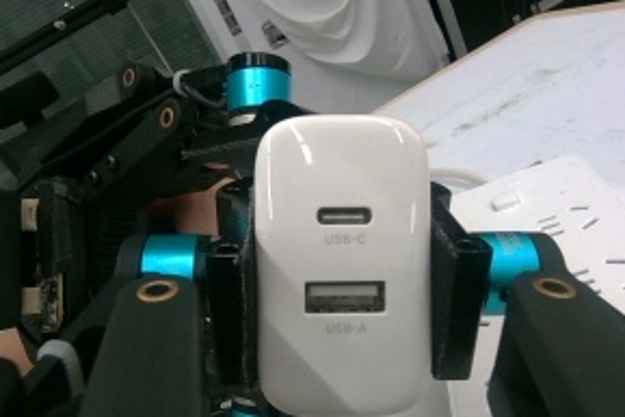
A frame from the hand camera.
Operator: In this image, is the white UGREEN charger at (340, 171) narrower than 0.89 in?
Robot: No.
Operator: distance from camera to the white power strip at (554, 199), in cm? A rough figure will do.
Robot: Roughly 23 cm.
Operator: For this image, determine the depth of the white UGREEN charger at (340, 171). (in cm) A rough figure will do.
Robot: Roughly 9 cm.
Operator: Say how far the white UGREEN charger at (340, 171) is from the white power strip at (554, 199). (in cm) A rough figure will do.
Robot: Roughly 18 cm.
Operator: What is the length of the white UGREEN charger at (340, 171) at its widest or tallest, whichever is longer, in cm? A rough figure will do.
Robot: Roughly 6 cm.
